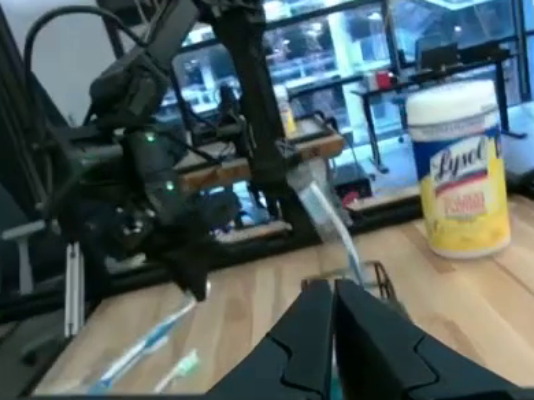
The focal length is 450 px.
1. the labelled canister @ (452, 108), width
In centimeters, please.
10.1 centimeters.
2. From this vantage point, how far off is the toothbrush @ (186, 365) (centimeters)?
49.8 centimeters.
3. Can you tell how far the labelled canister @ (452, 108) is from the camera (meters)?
0.511 meters.
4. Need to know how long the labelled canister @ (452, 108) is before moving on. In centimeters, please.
21.2 centimeters.
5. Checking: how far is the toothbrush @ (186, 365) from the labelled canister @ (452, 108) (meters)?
0.419 meters.
